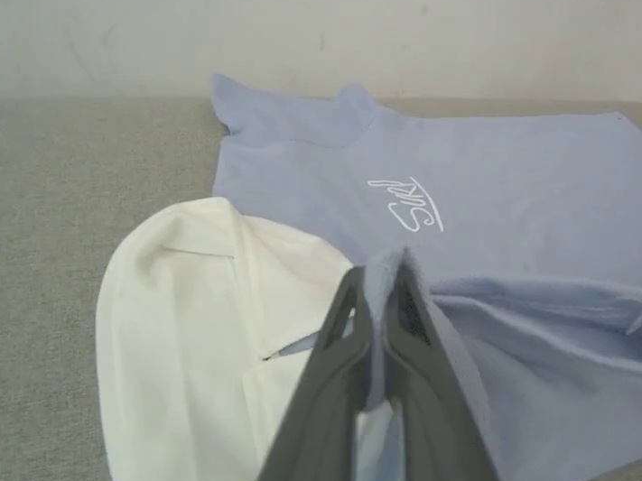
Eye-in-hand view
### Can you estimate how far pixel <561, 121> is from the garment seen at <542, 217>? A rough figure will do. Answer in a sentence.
The estimated distance from pixel <561, 121> to the garment seen at <542, 217> is 16 centimetres.

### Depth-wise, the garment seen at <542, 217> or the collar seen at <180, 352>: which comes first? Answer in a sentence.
Of the garment seen at <542, 217> and the collar seen at <180, 352>, the camera is closer to the collar.

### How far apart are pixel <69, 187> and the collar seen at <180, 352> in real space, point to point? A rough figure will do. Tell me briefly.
Straight-line distance, pixel <69, 187> to the collar seen at <180, 352>: 15 centimetres.

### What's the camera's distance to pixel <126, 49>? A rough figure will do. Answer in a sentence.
Pixel <126, 49> is at a depth of 51 centimetres.

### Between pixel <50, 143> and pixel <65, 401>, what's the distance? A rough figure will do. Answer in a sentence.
The 3D distance between pixel <50, 143> and pixel <65, 401> comes to 21 centimetres.

